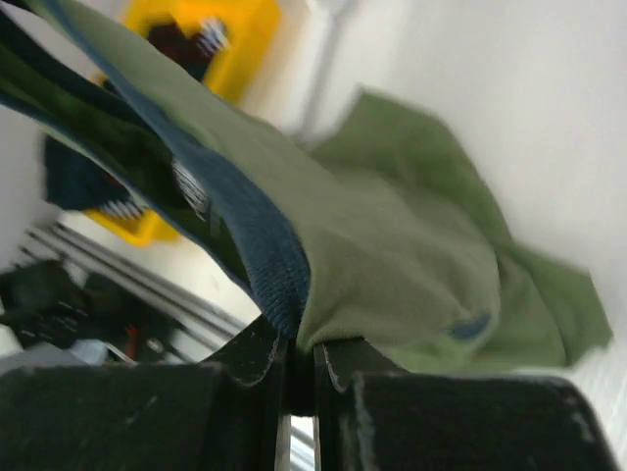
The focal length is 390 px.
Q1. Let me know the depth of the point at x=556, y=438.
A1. 3.1 cm or so.

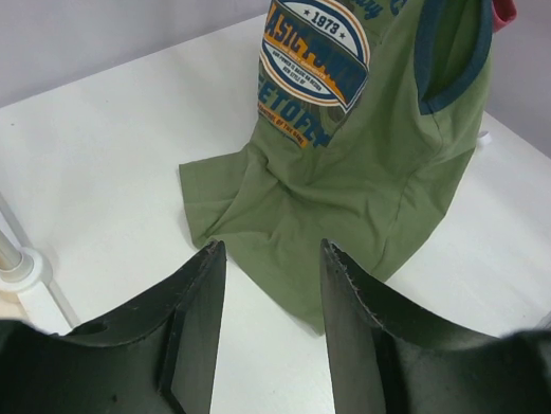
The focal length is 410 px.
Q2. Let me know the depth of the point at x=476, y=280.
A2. 52.7 cm or so.

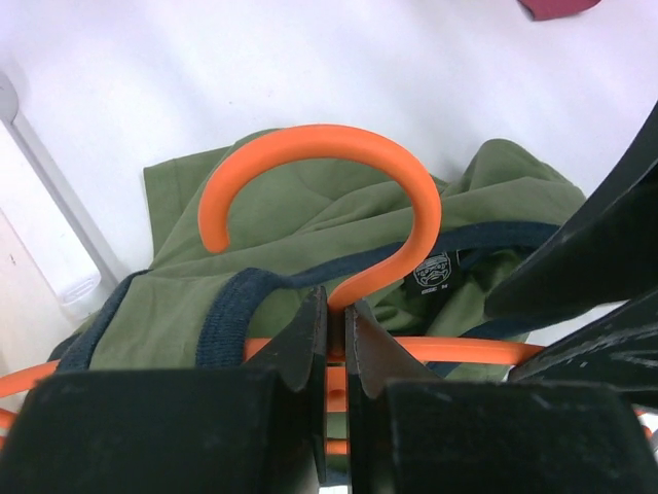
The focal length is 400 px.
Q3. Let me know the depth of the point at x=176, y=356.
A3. 13.9 cm or so.

